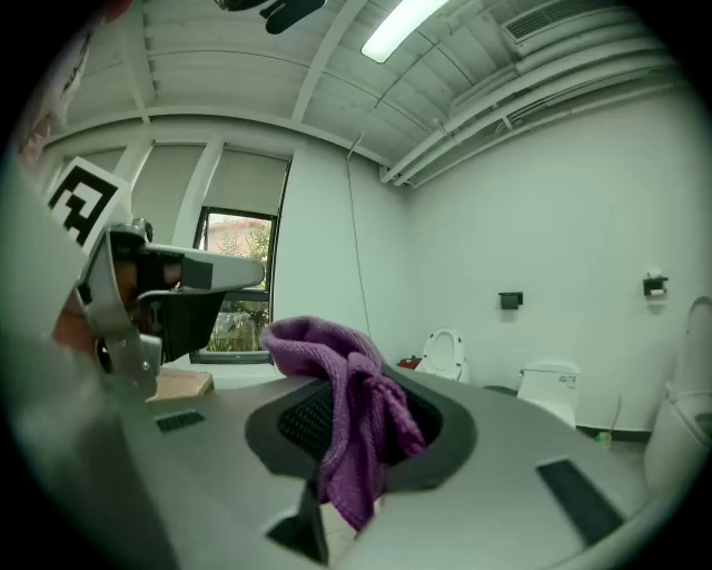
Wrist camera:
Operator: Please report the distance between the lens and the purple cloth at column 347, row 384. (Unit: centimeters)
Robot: I'd say 8.3 centimeters.
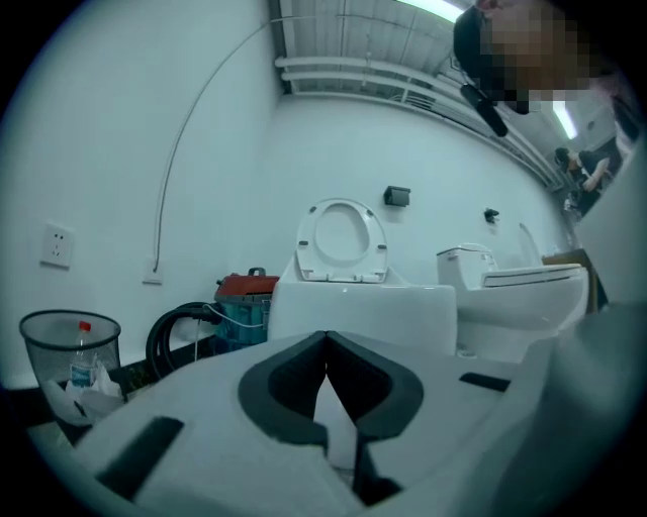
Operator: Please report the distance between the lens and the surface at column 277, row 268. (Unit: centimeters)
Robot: I'd say 99.3 centimeters.
